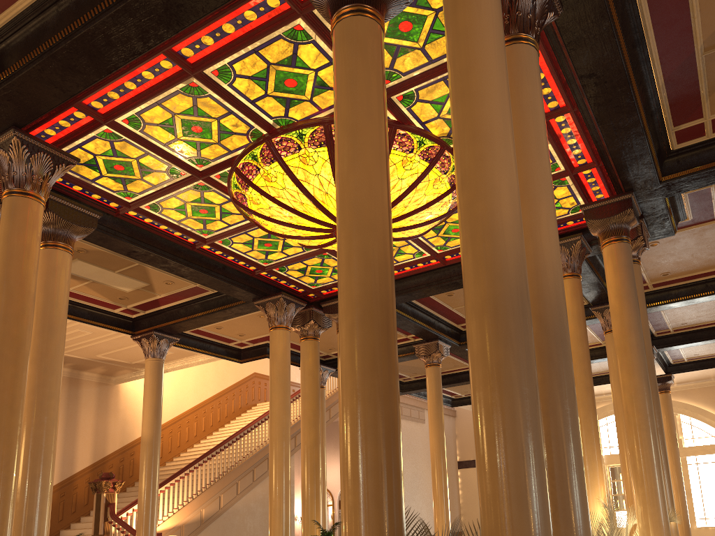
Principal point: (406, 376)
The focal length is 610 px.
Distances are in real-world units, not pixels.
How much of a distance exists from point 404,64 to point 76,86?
2884mm

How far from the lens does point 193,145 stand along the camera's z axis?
662 cm

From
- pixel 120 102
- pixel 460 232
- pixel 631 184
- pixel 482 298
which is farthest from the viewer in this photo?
pixel 631 184

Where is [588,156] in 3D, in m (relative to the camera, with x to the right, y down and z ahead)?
(2.16, -2.64, 7.29)

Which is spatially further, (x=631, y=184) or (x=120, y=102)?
(x=631, y=184)

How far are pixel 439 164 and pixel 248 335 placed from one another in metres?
7.68

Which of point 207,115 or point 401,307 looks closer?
point 207,115

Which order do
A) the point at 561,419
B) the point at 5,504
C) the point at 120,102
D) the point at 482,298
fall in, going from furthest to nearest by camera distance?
the point at 120,102 > the point at 5,504 > the point at 561,419 > the point at 482,298

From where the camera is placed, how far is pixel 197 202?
7784mm

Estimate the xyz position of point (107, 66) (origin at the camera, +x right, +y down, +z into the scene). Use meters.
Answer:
(-2.51, -2.58, 5.05)

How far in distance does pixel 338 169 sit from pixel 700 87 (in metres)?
4.48

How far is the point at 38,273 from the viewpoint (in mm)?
6877

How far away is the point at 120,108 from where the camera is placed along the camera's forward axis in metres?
5.94

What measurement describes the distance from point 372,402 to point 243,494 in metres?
12.7

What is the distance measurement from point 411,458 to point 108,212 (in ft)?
55.0

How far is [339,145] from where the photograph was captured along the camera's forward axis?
384 cm

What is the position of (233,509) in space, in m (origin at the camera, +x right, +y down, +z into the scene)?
(-4.16, 3.27, 14.85)

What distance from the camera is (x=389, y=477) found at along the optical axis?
3.34m

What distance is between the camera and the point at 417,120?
6429 mm

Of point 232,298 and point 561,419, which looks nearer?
point 561,419

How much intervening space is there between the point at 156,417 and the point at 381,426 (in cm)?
944

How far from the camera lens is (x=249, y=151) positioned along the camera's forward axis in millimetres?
6591

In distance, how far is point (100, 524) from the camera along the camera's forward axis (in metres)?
11.7
